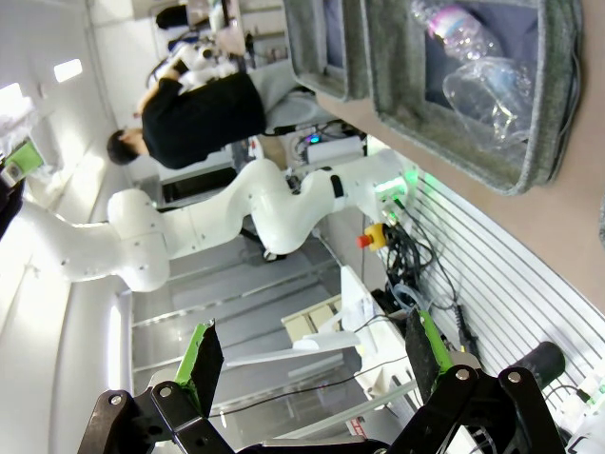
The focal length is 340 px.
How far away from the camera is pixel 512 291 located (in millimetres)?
586

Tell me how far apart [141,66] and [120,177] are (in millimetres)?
1872

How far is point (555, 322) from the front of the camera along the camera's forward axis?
0.485 m

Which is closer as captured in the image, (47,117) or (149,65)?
(47,117)

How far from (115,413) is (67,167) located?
3.558m

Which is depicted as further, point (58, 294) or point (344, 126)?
point (344, 126)

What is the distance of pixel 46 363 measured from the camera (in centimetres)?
159.2

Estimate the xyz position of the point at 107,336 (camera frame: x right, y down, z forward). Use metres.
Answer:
(-1.696, 0.945, 2.609)

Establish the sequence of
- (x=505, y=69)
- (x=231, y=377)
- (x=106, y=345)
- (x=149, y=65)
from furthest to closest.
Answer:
(x=149, y=65), (x=231, y=377), (x=106, y=345), (x=505, y=69)

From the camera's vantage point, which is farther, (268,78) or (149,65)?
(149,65)

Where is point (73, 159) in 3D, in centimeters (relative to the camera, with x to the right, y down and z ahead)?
(-235.1, -70.8, 300.9)

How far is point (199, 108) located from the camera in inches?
63.18

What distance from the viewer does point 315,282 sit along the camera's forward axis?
3.863 m

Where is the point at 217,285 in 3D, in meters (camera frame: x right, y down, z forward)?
(-0.961, 0.652, 3.821)

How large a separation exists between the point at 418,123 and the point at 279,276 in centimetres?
355.0

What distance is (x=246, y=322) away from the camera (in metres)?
3.456

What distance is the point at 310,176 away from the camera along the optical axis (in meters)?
0.840

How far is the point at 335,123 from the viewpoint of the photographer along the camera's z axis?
8.619 ft

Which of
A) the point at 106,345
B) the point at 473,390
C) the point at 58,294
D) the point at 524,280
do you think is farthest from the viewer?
the point at 106,345

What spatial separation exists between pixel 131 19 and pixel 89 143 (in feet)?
7.825

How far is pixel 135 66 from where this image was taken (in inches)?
186.77

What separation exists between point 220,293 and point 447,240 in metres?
3.294

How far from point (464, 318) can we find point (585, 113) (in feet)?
2.066
